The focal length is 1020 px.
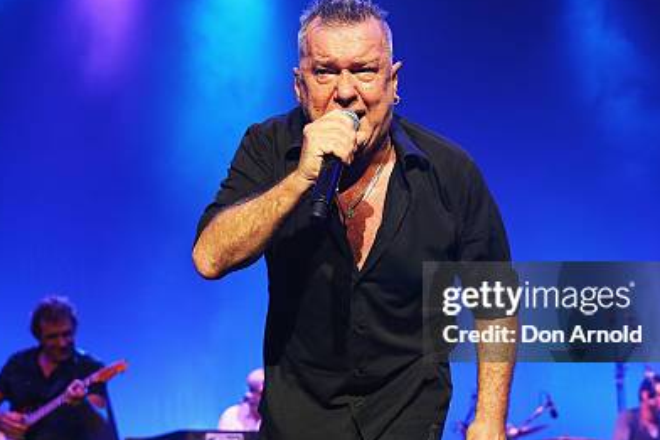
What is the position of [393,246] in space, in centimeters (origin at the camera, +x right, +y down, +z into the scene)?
(15, 7, 246)

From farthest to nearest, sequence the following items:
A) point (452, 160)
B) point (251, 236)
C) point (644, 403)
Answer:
1. point (644, 403)
2. point (452, 160)
3. point (251, 236)

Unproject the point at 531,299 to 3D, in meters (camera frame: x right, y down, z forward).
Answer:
(0.53, 0.21, 2.69)

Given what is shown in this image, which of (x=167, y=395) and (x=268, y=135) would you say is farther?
(x=167, y=395)

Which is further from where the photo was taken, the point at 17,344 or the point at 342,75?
the point at 17,344

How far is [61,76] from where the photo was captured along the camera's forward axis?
29.3 feet

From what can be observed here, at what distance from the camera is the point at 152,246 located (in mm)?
8718

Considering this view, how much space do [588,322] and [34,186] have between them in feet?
22.0

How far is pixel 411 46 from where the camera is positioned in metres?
9.05

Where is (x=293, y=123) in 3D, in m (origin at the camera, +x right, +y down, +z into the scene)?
(-0.09, -0.25, 2.62)

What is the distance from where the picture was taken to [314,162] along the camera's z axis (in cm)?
213

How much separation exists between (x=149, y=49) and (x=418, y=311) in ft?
22.8

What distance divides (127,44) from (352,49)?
684cm

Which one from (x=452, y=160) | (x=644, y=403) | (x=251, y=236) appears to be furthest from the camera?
(x=644, y=403)

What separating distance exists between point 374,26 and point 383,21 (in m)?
0.07

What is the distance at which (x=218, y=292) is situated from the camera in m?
8.73

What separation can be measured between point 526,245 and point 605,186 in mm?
862

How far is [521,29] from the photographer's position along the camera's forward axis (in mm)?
9081

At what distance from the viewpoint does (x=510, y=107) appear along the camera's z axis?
898 cm

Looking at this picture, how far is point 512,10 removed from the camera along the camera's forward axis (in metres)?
9.09

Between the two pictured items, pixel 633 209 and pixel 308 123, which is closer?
pixel 308 123

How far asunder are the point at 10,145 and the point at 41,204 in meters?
0.59

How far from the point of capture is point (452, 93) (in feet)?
29.5
